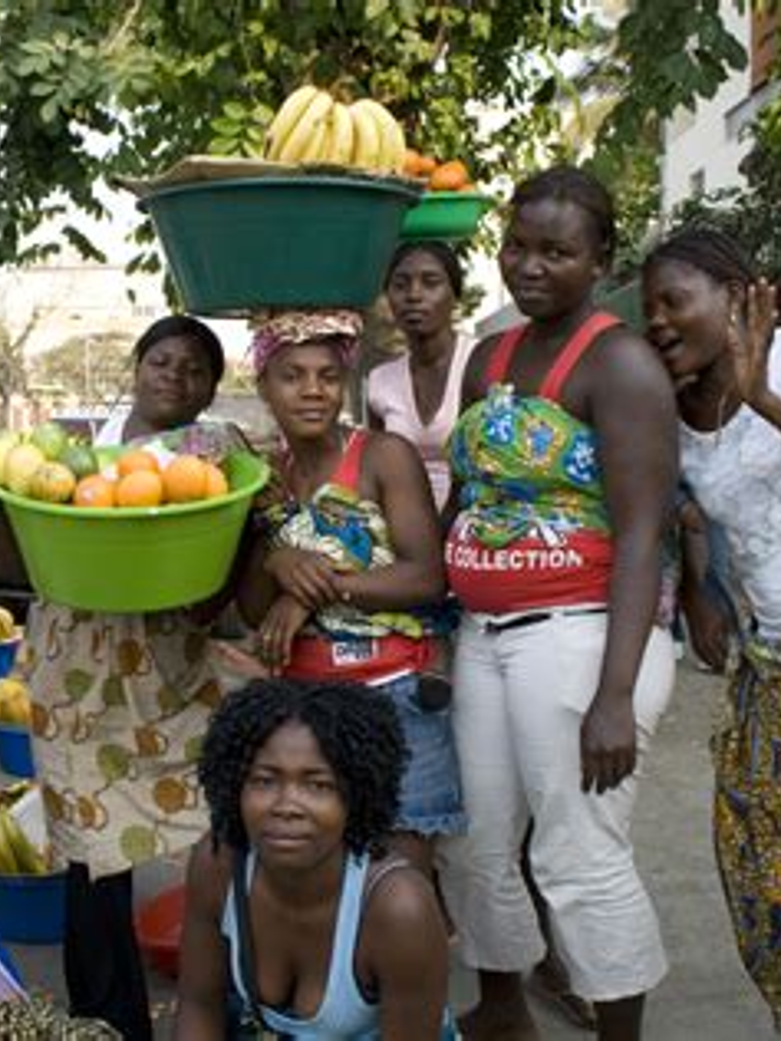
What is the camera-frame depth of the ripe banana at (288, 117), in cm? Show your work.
Edge pixels: (309, 84), (266, 159)
Actual size parallel to the image plane ≈ 17.9 cm
Apparent size = √((309 − 266)² + (159 − 84)²) = 86 px
Focal length ≈ 1360 px
Distance from the camera = focal length × actual size / apparent size = 1360 × 17.9 / 86 = 283.1 cm
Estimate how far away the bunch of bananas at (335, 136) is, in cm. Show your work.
Edge pixels: (265, 134), (406, 149)
Actual size parallel to the image plane ≈ 29.0 cm
Apparent size = √((406 − 265)² + (149 − 134)²) = 142 px
Distance from the camera = focal length × actual size / apparent size = 1360 × 29.0 / 142 = 277.7 cm
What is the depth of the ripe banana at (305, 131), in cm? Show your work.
Edge pixels: (329, 93), (282, 162)
Actual size parallel to the image plane ≈ 16.9 cm
Apparent size = √((329 − 282)² + (162 − 93)²) = 83 px
Distance from the camera = focal length × actual size / apparent size = 1360 × 16.9 / 83 = 276.9 cm
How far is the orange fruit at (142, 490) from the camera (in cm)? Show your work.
Edge pixels: (115, 488), (163, 488)
Actual size parallel to the image plane ≈ 8.8 cm
Apparent size = 163 − 115 = 48 px
Distance from the camera = focal length × actual size / apparent size = 1360 × 8.8 / 48 = 249.3 cm
